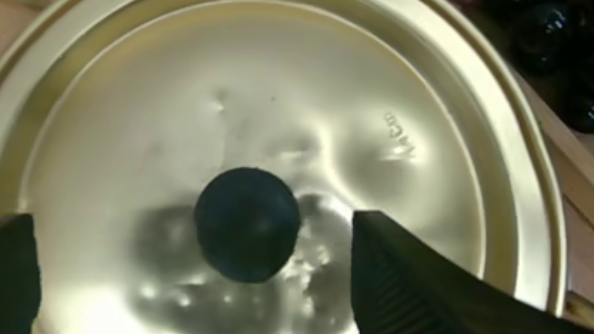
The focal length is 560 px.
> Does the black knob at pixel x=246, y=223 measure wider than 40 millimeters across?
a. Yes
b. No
b
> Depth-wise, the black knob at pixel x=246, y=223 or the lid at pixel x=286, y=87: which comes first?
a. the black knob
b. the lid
a
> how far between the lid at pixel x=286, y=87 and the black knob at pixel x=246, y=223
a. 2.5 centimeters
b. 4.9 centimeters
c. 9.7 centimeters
b
